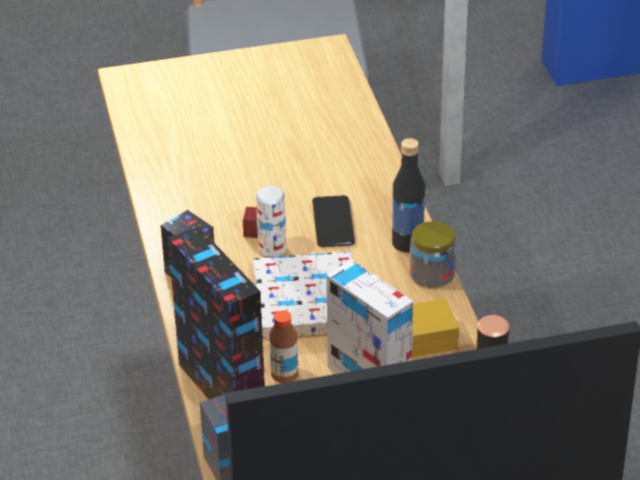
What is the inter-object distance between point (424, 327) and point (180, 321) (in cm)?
42.5

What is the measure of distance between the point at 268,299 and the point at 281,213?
0.17 m

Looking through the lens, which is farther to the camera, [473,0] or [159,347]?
[473,0]

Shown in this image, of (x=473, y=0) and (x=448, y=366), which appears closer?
(x=448, y=366)

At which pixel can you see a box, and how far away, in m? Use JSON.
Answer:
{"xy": [365, 320], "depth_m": 3.013}

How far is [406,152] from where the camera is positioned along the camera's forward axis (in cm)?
328.9

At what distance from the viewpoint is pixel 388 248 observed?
3.43m

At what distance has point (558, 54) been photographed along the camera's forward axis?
204.88 inches

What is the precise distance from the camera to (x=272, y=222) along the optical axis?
3.35m

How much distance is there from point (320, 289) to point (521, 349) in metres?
0.90

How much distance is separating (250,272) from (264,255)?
0.161 feet

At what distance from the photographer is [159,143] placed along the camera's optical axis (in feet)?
12.12

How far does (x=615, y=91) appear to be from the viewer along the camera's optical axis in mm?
5248

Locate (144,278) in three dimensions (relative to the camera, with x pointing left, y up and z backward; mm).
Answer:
(444, -98, -4634)

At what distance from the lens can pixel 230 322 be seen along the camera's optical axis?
114.18 inches

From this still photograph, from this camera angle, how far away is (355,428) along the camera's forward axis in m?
2.44

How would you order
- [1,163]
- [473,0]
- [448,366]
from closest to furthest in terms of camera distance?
[448,366] → [1,163] → [473,0]

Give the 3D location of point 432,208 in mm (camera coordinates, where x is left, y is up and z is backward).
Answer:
(-298, 83, -4839)
